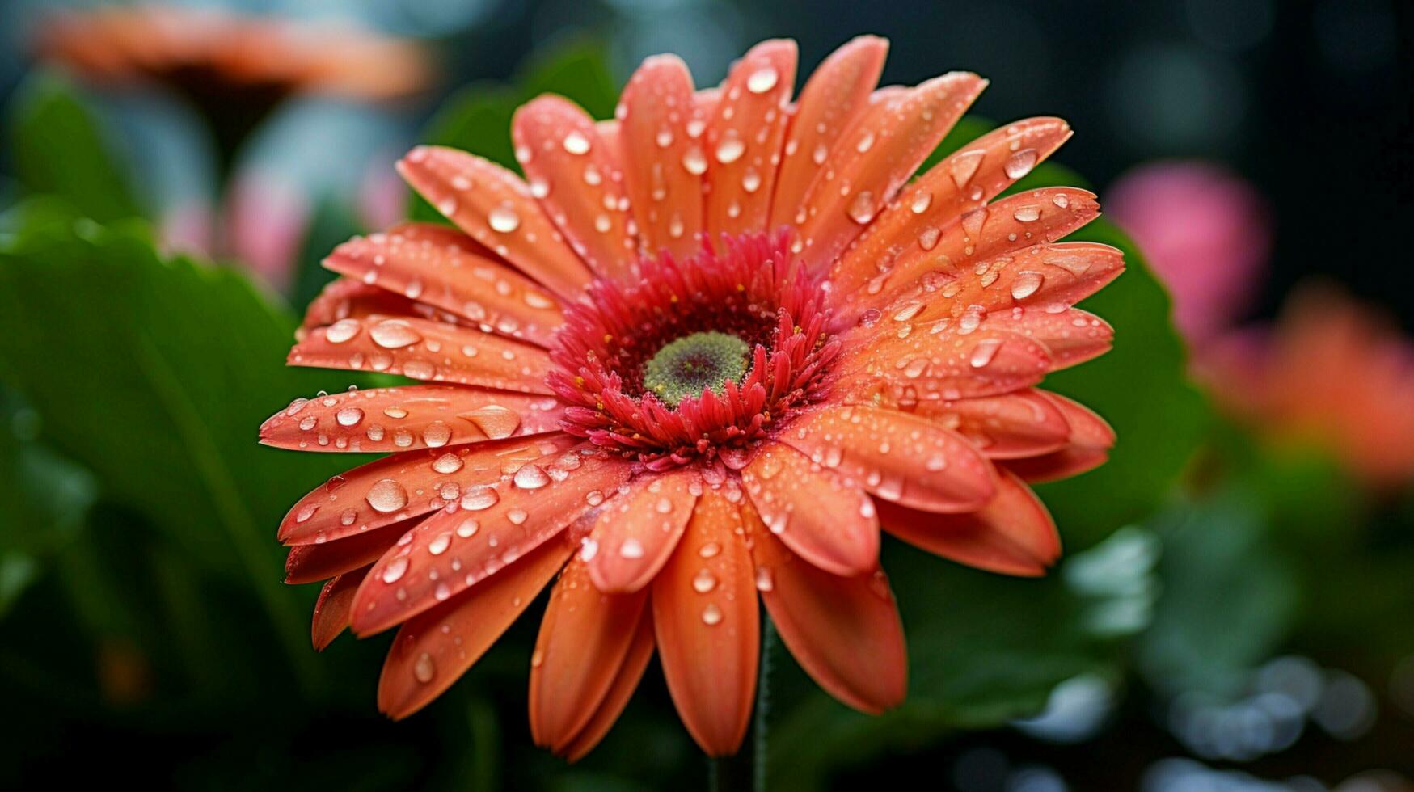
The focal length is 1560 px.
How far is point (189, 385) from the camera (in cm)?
22.1
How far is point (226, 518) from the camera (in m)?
0.231
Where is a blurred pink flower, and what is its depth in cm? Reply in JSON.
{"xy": [1196, 238], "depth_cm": 38.1}
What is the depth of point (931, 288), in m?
0.171
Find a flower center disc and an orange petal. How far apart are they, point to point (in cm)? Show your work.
Flower center disc: at (694, 367), depth ≈ 20.4 cm
Orange petal: at (407, 419), depth ≈ 17.2 cm
Gap across the image ≈ 3.2 cm
Depth gap = 20.4 - 17.2 = 3.2 cm
Straight-line distance = √(gap across the image² + depth gap²) = √(3.2² + 3.2²) = 4.5 cm
